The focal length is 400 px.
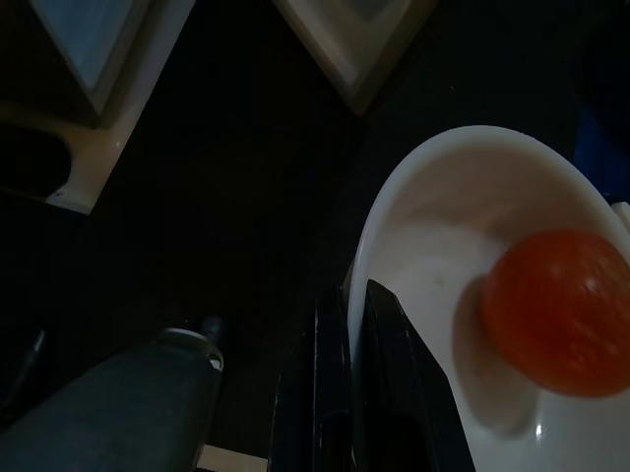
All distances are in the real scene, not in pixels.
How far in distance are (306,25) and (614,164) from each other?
737mm

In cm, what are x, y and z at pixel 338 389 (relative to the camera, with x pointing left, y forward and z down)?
(-0.4, 6.8, 2.7)

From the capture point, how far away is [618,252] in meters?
0.121

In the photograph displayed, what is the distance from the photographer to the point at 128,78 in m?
0.667

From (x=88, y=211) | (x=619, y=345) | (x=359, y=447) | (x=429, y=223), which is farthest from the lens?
(x=88, y=211)

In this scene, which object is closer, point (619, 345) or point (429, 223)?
point (619, 345)

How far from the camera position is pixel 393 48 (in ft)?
1.689

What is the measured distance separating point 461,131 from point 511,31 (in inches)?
38.05

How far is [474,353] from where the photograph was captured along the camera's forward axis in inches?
5.53

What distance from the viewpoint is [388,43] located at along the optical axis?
51.5 cm

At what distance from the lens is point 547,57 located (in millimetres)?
897

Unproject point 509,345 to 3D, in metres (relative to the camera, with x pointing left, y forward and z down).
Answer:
(-0.061, 0.124, 0.036)

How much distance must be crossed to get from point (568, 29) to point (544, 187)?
3.471 feet

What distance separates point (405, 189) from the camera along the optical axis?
0.350 ft

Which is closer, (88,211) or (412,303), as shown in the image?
(412,303)

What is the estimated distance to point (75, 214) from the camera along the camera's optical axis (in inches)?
24.14

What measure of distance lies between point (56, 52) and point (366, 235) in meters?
0.512

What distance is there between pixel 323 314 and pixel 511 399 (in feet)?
0.329

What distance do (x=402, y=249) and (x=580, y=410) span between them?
0.087 metres

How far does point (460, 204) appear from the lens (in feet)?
0.456

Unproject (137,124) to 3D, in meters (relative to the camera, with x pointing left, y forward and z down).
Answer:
(0.295, 0.659, -0.178)

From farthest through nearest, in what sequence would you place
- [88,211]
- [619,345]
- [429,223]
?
1. [88,211]
2. [429,223]
3. [619,345]

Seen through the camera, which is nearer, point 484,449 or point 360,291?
point 360,291
